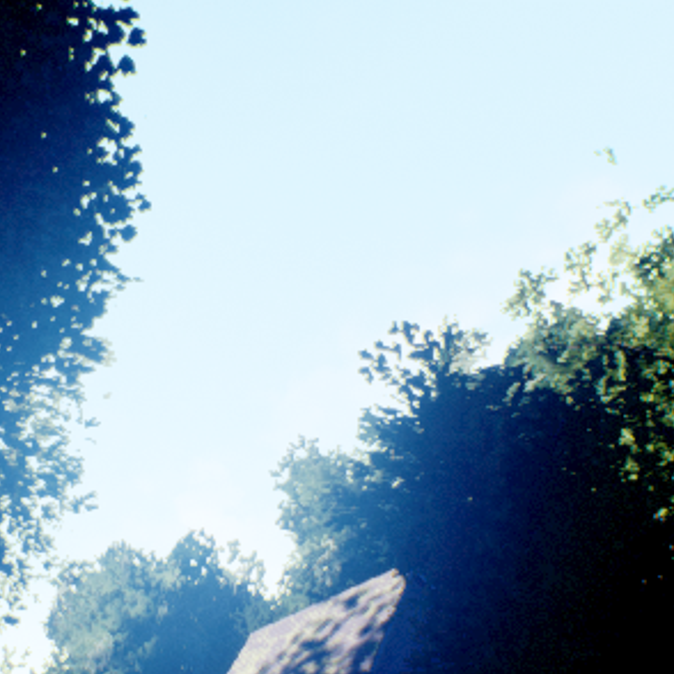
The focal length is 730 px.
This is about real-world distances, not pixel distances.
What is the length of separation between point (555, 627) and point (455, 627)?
138 cm

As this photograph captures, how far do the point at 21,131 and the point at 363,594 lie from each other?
95.0 ft

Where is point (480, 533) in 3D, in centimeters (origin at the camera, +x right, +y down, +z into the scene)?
(175, 250, 957)

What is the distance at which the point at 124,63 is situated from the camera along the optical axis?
36.9 ft

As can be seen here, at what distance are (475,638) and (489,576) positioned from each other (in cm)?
87

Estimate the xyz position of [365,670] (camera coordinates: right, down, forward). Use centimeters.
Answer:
(112, 1309, 2829)

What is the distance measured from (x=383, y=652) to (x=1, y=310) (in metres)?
24.9

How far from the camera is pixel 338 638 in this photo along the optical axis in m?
32.1

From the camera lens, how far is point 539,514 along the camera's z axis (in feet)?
30.7

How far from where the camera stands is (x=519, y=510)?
9876mm

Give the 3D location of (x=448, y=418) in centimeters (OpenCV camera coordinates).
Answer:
(142, 112, 1020)

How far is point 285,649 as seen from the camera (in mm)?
34648

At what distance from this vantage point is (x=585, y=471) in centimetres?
984

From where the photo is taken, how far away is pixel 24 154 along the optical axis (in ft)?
32.9

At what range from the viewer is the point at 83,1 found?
31.5ft

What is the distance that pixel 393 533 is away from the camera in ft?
33.7
